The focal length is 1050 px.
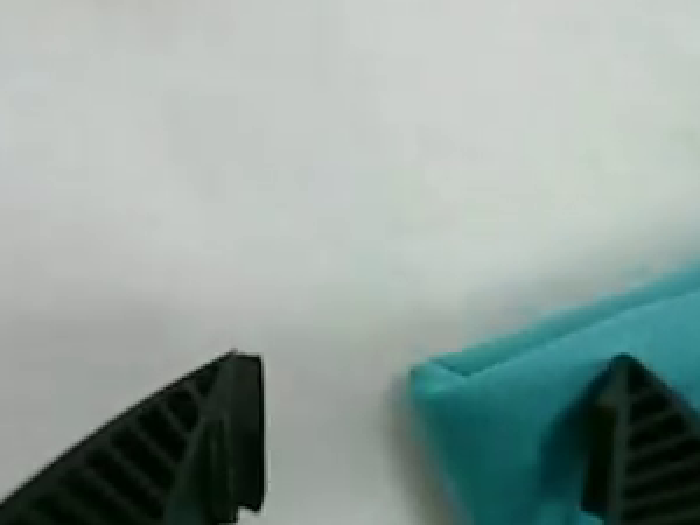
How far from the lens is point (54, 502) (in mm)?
101

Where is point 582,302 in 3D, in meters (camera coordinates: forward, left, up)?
(0.140, -0.031, -0.005)

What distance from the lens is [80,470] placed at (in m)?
0.105

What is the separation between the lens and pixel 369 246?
0.139 meters

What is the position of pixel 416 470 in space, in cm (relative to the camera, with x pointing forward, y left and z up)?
(14.3, -0.9, -2.8)

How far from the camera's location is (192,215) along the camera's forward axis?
0.138 meters

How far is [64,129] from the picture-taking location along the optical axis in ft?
0.449

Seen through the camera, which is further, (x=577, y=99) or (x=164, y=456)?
(x=577, y=99)

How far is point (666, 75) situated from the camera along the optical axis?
0.136 meters

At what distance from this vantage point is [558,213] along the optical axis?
138mm

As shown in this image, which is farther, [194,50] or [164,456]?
[194,50]

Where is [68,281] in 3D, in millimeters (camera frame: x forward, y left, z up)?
(140, 38, -2)

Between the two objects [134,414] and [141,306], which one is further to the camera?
[141,306]

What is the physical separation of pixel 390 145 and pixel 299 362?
1.23 inches

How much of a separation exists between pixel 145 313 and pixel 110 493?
4.1cm

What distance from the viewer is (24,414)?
142mm

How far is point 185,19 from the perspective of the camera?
13.5 centimetres

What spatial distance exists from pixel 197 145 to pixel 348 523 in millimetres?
55

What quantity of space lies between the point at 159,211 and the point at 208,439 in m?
0.036

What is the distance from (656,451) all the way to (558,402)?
23mm

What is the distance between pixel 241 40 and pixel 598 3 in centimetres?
4.6
